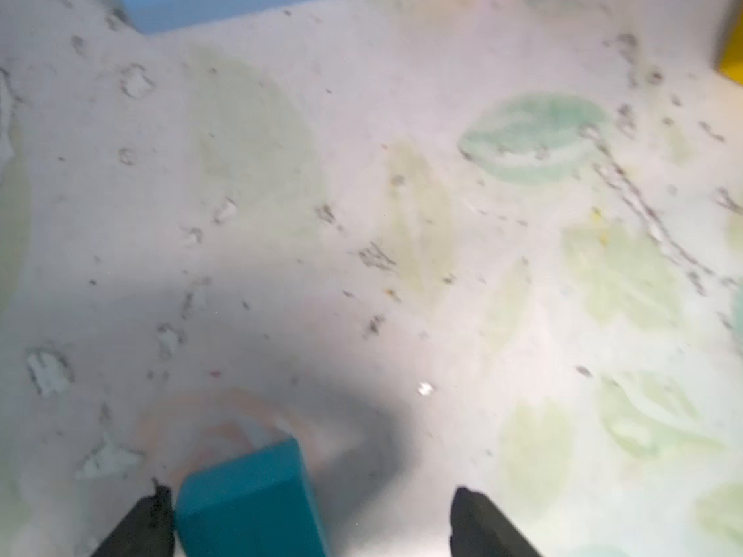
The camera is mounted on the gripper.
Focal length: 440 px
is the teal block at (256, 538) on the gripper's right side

Nope.

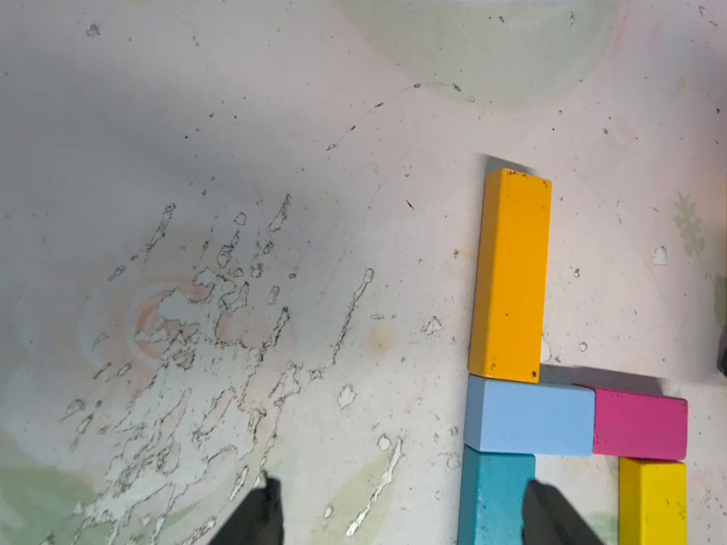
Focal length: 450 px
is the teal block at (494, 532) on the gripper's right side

Yep.

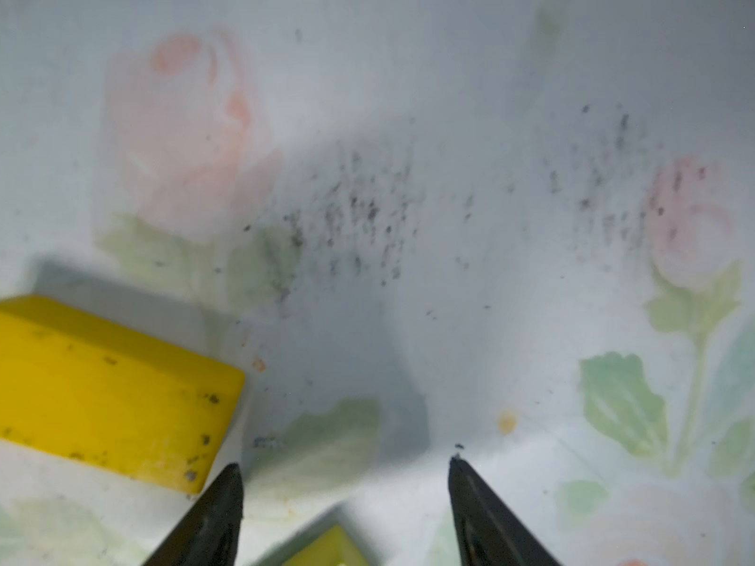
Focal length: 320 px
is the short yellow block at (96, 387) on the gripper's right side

Nope.

